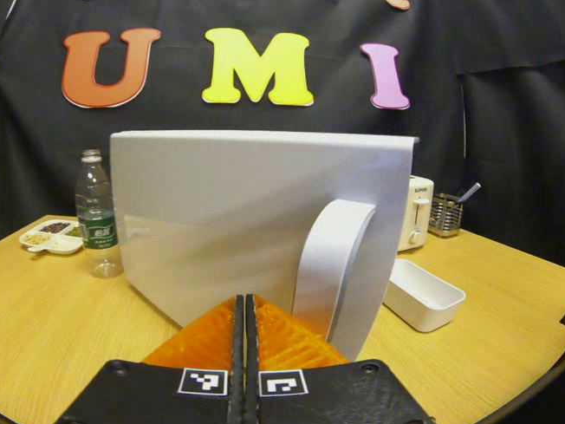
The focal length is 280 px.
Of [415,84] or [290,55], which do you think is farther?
[415,84]

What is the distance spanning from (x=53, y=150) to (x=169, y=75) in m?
0.406

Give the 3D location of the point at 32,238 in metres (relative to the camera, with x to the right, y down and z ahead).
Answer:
(-0.464, 0.082, 0.364)

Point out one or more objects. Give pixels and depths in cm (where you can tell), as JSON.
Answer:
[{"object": "water bottle", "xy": [97, 216]}, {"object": "divided plate", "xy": [52, 239], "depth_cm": 38.7}, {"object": "utensil holder", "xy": [446, 211], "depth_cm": 56.2}, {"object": "microwave door", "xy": [256, 216], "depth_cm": 16.5}]

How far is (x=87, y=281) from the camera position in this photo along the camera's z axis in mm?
321

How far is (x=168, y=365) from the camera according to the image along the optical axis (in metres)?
0.081

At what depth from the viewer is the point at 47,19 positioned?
0.391m

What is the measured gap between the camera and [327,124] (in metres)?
0.768

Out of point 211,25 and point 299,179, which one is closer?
point 299,179

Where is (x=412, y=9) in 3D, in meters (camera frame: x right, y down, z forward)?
(0.587, -0.913, 0.757)

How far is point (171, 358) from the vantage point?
0.086 meters

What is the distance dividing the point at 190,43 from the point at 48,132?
49.7cm

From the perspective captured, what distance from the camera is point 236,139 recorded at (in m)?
0.163

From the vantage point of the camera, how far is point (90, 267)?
13.51 inches

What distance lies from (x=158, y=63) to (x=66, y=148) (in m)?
0.372

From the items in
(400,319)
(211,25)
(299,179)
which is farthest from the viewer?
(211,25)

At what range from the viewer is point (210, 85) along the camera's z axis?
25.99 inches

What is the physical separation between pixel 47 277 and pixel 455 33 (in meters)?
1.522
